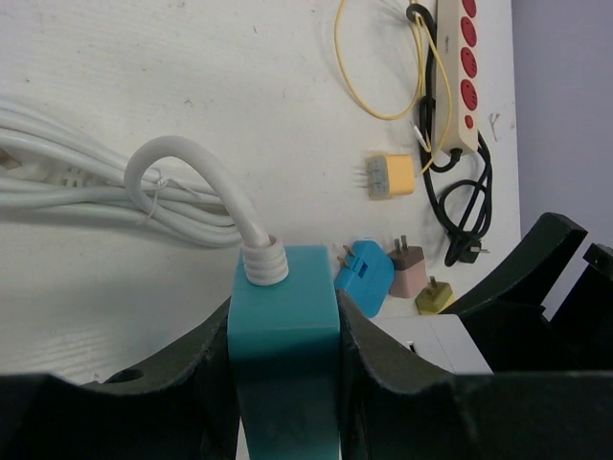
Q1. How far is the teal block at pixel (283,326) from point (509,278)? Report lengths in m. Answer in JSON.
A1. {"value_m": 0.131}

Q2. Tell me the distance from the viewpoint to the teal block at pixel (283,326). Report lengths in m. Answer in JSON.
A2. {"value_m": 0.099}

Q3. Give me the depth of point (25,45). Report lengths in m. Answer in JSON.
A3. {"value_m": 0.199}

